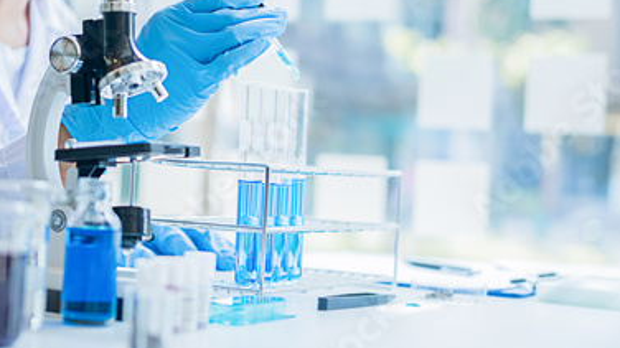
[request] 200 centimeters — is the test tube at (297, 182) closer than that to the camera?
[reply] Yes
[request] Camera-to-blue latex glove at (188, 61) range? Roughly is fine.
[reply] 99 centimeters
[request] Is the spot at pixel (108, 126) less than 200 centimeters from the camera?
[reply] Yes
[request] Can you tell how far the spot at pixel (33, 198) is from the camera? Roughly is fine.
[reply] 72 centimeters
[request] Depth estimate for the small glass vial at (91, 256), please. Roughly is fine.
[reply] 78 centimeters
